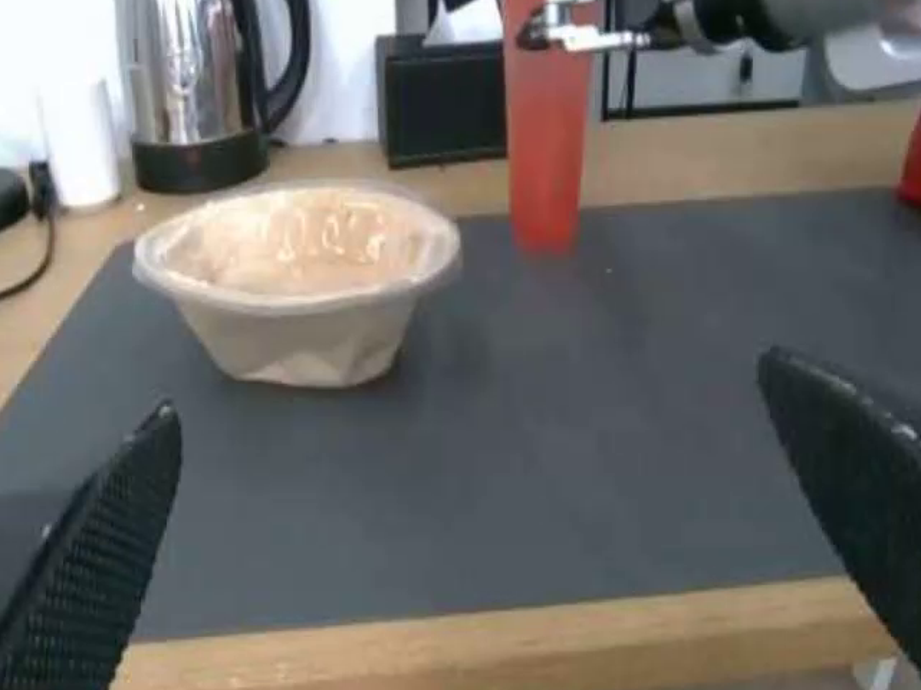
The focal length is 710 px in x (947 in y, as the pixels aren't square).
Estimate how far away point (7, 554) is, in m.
0.085
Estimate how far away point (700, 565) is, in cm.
32.3
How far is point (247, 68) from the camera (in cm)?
77.7
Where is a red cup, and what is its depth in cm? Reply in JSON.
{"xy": [545, 84], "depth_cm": 54.5}
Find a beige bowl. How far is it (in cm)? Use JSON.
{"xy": [286, 270], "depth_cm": 51.1}
